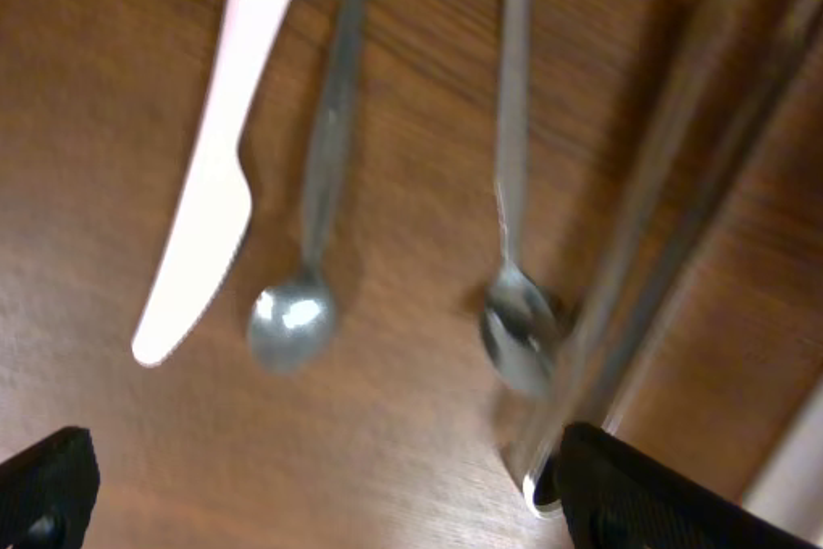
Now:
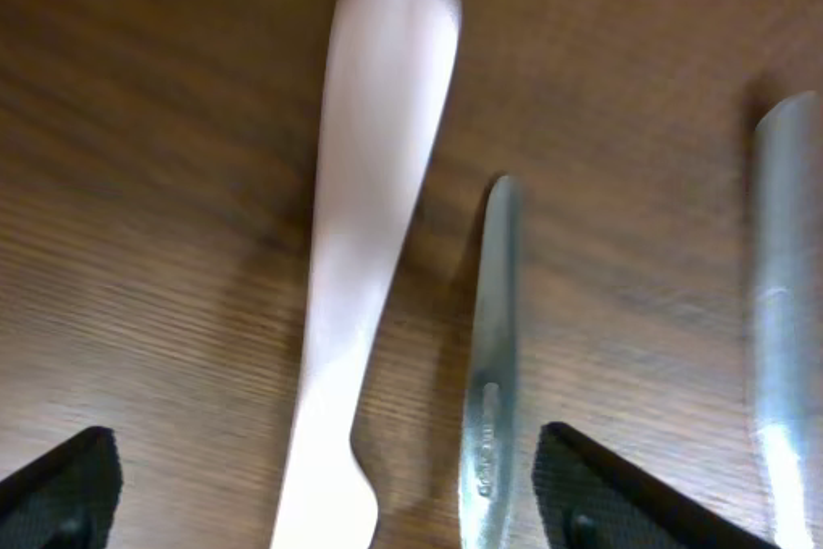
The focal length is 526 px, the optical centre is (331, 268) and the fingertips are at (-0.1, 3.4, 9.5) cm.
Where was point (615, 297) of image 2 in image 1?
[418, 70]
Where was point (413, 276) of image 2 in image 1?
[292, 37]
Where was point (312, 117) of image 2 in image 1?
out of view
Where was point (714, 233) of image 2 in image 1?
[478, 37]
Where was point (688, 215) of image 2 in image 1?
[463, 23]
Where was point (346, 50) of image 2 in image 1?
out of view
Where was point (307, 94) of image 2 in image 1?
out of view
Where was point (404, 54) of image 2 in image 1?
out of view
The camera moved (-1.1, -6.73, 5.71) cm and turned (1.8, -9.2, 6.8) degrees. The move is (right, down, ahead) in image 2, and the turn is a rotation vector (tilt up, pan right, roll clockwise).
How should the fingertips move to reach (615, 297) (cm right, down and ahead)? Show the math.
Same point in image 1: (418, 70)
Lens distortion: small
Corrected for the turn = (418, 70) rotated by (-1.8, 9.2, -6.8) degrees = (482, 68)
Parallax in y = 68 - 297 = -229 px
Pixels from centre = 68 - 268 = -200 px
Depth = (focal length * move down - pixels from centre * move ahead) / parallax = (526 * (-6.73) - (-200) * 5.71) / (-229) = (-3539.98 - (-1142)) / (-229) = -2397.98 / (-229) = 10.5 cm
Right of the camera = (x - centre x) * depth / focal length = (615 - 331) * 10.5 / 526 = 5.7 cm
Down from the camera = (y - centre y) * depth / focal length = (297 - 268) * 10.5 / 526 = 0.6 cm
From the fingertips = (right, down, depth) - fingertips = (5.7, 0.6, 10.5) - (-0.1, 3.4, 9.5) = (5.8, -2.8, 1.0) cm
Between the fingers? no
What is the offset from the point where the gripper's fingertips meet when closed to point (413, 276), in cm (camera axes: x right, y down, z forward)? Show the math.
Same point in image 1: (292, 37)
Lens distortion: small
Corrected for the turn = (292, 37) rotated by (-1.8, 9.2, -6.8) degrees = (351, 58)
Parallax in y = 58 - 276 = -218 px
Pixels from centre = 58 - 268 = -210 px
Depth = (focal length * move down - pixels from centre * move ahead) / parallax = (526 * (-6.73) - (-210) * 5.71) / (-218) = (-3539.98 - (-1199.1)) / (-218) = -2340.88 / (-218) = 10.7 cm
Right of the camera = (x - centre x) * depth / focal length = (413 - 331) * 10.7 / 526 = 1.7 cm
Down from the camera = (y - centre y) * depth / focal length = (276 - 268) * 10.7 / 526 = 0.2 cm
From the fingertips = (right, down, depth) - fingertips = (1.7, 0.2, 10.7) - (-0.1, 3.4, 9.5) = (1.8, -3.2, 1.2) cm
Between the fingers? no
